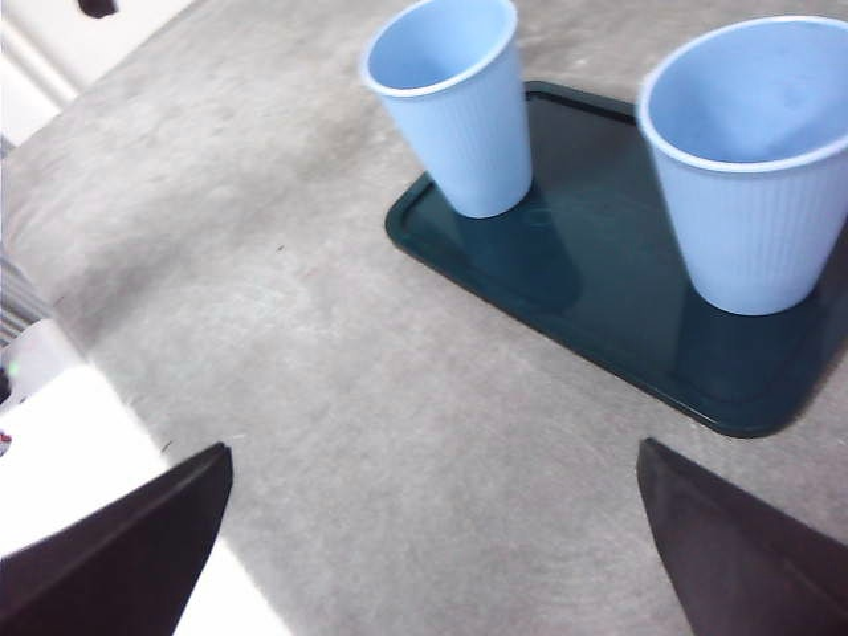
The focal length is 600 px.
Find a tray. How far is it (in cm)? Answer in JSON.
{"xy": [581, 261], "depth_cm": 33.9}
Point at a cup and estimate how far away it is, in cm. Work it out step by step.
Pixel: (443, 65)
Opposite edges: (393, 115), (523, 102)
Size in the image = √((523 − 393)² + (115 − 102)²) = 131 px
Physical size ≈ 7.2 cm
Distance = focal length × physical size ÷ size in the image = 600 × 7.2 ÷ 131 = 33.0 cm
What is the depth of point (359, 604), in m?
0.279
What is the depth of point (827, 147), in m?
0.195
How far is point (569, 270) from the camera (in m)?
0.338
